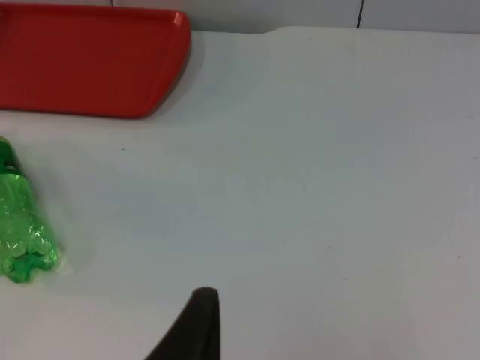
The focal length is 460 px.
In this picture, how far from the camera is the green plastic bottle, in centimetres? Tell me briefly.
The green plastic bottle is at a depth of 42.2cm.
